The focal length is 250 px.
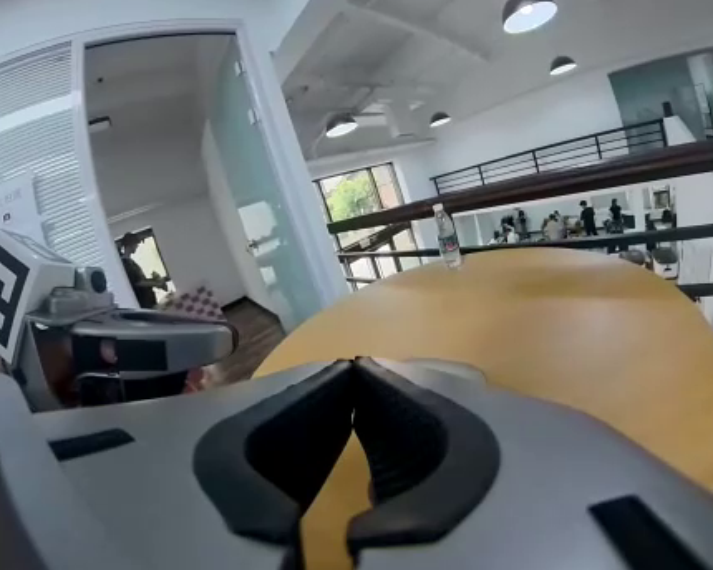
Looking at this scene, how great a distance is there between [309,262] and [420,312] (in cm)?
90.9

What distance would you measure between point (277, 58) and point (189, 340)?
72.49 inches

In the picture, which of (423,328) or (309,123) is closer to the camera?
(423,328)

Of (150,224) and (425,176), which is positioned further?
(425,176)

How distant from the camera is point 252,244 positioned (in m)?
2.039

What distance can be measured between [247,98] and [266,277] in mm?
1437

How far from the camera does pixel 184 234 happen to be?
350.5cm

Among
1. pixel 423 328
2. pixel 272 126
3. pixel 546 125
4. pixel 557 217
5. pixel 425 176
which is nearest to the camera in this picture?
pixel 423 328

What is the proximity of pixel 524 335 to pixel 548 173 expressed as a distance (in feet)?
1.777

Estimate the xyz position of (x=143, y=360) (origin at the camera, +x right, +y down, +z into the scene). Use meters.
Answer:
(-0.128, 0.052, 0.128)

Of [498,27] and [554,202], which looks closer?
[498,27]

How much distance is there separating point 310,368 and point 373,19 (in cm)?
400.8

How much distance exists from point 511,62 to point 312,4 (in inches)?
206.48

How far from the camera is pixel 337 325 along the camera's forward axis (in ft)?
2.530

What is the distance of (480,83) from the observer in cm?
403.2

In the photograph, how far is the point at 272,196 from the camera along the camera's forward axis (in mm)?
1416

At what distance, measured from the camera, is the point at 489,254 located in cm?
82.6

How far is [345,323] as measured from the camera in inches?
30.08

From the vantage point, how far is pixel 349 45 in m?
2.623

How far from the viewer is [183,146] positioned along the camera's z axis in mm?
3071

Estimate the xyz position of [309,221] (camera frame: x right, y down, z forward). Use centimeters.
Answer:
(-27.3, -36.0, 138.3)

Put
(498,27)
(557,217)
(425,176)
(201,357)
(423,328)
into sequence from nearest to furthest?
(201,357), (423,328), (498,27), (557,217), (425,176)

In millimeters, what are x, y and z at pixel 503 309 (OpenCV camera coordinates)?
(331, 65, 530)
